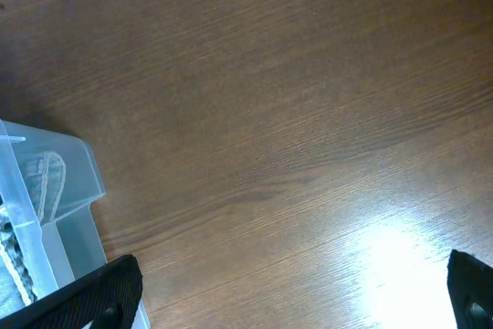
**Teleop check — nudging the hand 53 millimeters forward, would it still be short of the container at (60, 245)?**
yes

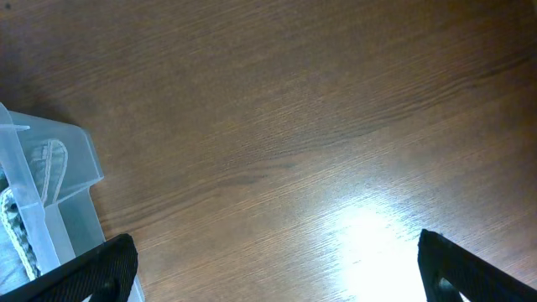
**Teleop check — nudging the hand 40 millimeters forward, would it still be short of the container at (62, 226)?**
yes

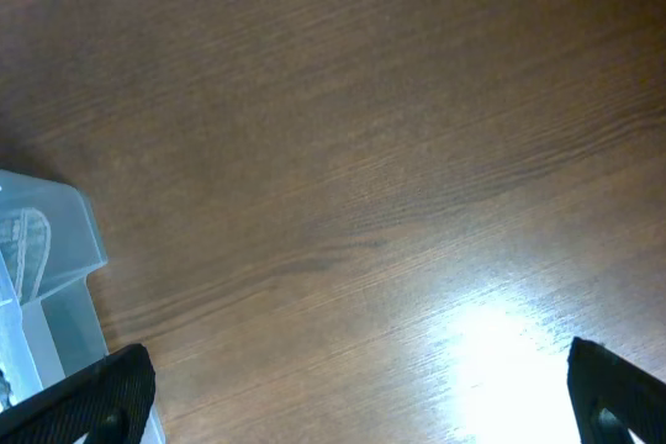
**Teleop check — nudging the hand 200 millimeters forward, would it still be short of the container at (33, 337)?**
no

